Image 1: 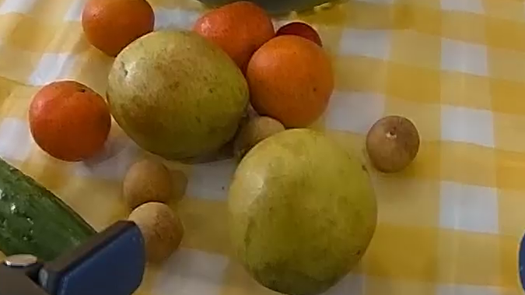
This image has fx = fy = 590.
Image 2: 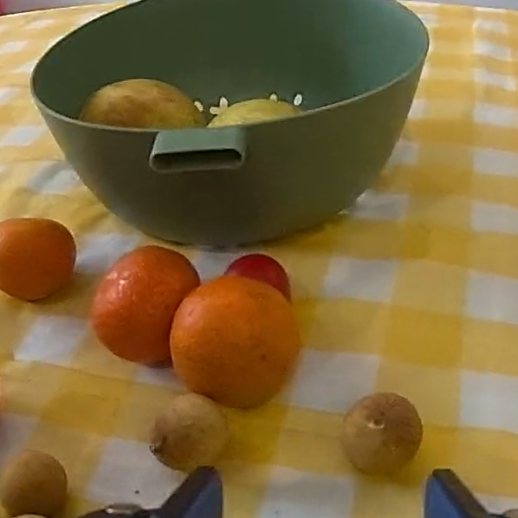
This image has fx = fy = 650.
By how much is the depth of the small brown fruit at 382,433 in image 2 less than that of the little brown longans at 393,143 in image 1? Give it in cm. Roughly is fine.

8cm

